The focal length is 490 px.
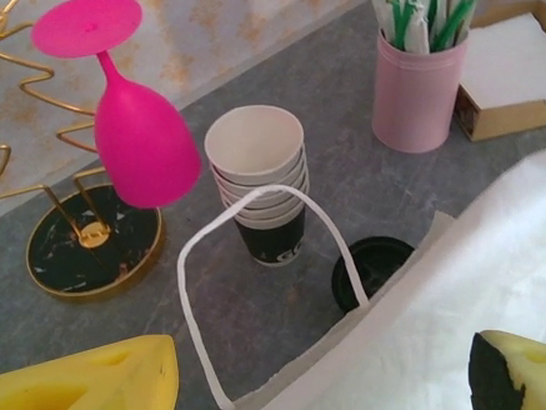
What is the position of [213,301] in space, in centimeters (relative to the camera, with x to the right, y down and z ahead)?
(-6.4, 10.4, 54.3)

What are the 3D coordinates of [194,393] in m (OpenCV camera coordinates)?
(-0.074, 0.180, 0.488)

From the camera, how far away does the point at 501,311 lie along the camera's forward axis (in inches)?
5.22

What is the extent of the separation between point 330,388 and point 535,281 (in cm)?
6.3

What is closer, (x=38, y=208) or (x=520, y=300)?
(x=520, y=300)

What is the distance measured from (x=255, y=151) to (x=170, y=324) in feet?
0.723

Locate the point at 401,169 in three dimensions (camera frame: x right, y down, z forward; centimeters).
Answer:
(16.7, -4.6, 62.4)

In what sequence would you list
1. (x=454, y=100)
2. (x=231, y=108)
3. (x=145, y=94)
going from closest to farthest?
1. (x=145, y=94)
2. (x=454, y=100)
3. (x=231, y=108)

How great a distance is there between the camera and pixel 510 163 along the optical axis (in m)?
0.610

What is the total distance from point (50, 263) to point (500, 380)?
1.884 feet

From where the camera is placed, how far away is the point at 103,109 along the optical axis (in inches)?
15.57

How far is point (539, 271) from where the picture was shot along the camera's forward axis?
131mm

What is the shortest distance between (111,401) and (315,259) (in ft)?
1.609

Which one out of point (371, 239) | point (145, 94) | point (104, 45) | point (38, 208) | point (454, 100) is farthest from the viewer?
point (38, 208)

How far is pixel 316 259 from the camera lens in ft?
1.839

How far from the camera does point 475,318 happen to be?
5.11 inches

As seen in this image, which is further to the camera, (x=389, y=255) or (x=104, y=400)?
(x=389, y=255)

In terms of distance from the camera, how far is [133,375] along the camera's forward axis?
84mm

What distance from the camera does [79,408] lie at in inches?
2.74

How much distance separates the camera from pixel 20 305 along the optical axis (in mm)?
569

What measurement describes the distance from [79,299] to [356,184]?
1.135 feet

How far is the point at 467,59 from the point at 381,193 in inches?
10.81

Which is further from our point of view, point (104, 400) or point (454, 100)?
point (454, 100)
